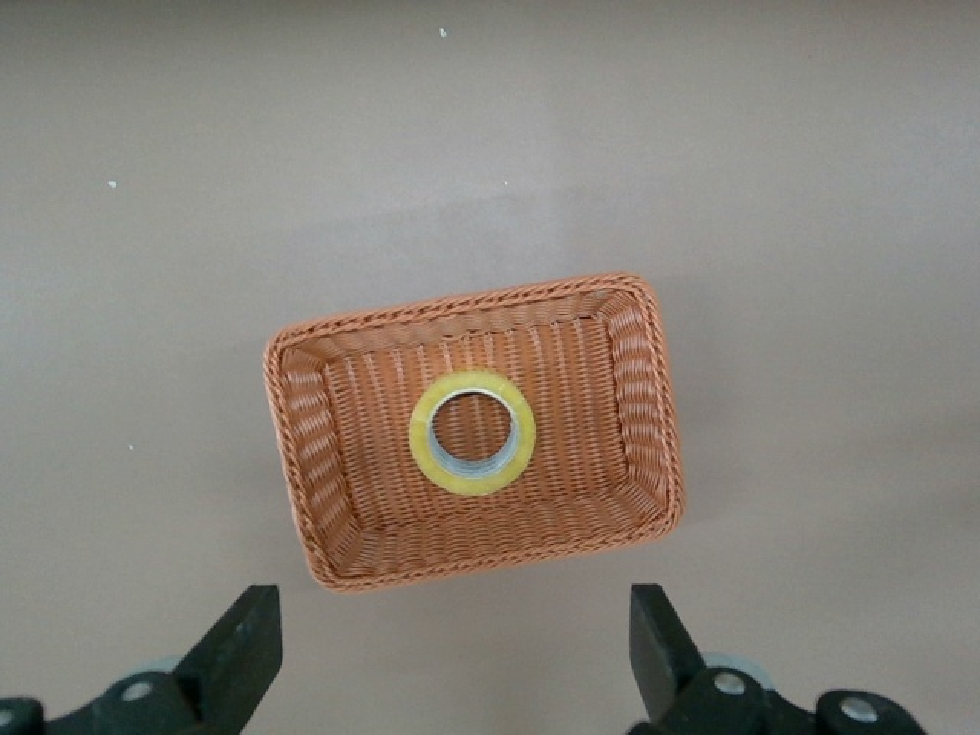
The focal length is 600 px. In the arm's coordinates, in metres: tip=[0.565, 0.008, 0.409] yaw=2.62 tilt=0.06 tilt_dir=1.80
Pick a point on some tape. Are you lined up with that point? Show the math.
Tape: at (473, 434)
Going straight down, the gripper lands at: (466, 387)
Error right in the image: about 0.006 m
Error up in the image: about -0.050 m
Image right, in the arm's axes = (cos(yaw), sin(yaw)) = (cos(2.62), sin(2.62)) = (-0.867, 0.498)
Image up, in the arm's axes = (-sin(yaw), cos(yaw)) = (-0.498, -0.867)
Move = error right * image right + error up * image up = 0.006 * (-0.867, 0.498) + (-0.050) * (-0.498, -0.867) = (0.020, 0.046) m
New position = tip + move = (0.565, 0.008) + (0.020, 0.046) = (0.585, 0.054) m
Length of the move = sqrt(0.020^2 + 0.046^2) = 0.050 m
Lined up (within 0.02 m)? 0.050 >= 0.02, so no
